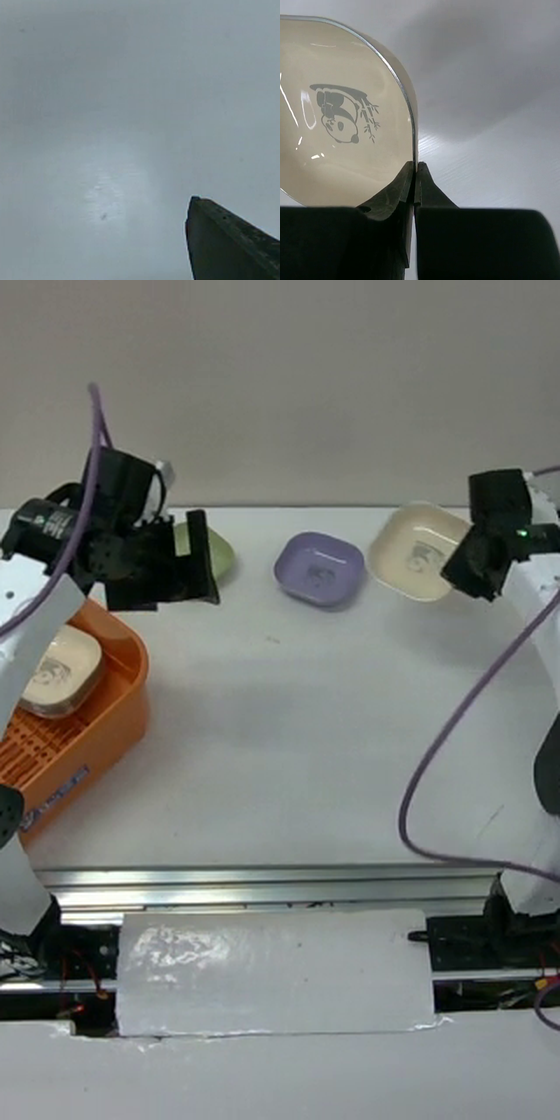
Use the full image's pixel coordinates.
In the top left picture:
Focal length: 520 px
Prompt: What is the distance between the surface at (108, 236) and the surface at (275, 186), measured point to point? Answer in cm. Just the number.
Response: 18.2

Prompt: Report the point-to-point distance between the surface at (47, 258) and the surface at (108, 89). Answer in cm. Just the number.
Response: 15.8

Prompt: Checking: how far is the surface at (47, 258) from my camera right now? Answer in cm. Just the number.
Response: 45.1

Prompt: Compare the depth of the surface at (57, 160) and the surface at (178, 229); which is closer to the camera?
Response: surface at (57, 160)

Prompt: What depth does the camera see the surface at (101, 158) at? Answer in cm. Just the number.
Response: 45.0

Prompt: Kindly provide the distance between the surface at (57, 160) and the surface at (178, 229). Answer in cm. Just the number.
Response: 14.5

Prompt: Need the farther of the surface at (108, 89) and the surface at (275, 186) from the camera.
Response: surface at (275, 186)

